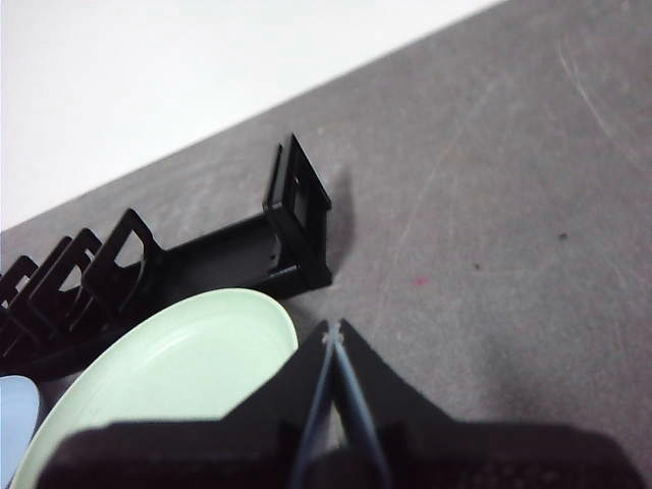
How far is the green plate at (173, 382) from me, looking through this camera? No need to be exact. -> 0.34 m.
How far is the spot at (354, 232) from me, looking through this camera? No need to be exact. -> 0.38 m.
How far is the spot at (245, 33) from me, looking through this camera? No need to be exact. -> 0.71 m.
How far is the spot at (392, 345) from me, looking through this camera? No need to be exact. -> 0.27 m.
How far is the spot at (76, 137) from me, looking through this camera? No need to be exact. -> 0.80 m.
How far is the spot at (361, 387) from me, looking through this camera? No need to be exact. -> 0.09 m.
